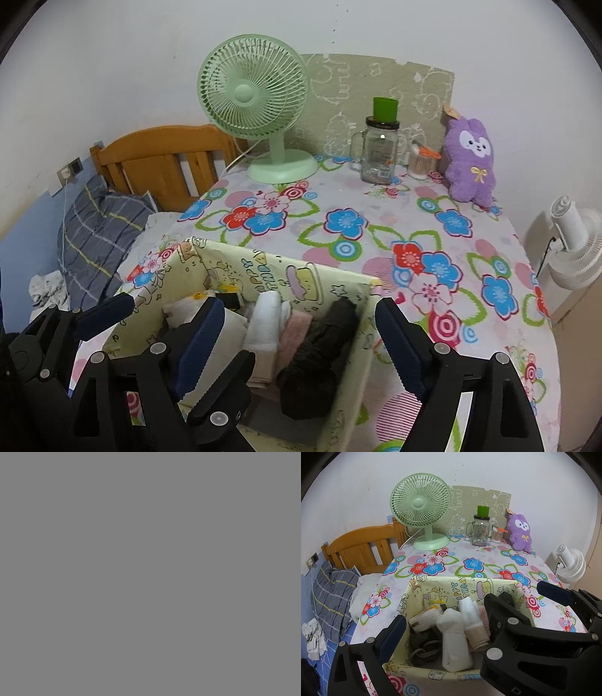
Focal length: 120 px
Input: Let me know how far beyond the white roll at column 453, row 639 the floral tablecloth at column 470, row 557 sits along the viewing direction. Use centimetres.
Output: 29.9
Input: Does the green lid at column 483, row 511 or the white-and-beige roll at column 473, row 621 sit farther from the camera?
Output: green lid
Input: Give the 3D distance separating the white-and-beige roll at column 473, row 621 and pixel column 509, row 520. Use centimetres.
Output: 57.2
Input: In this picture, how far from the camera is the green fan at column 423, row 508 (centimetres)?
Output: 31.5
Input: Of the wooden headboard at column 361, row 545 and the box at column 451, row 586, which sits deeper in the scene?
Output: wooden headboard
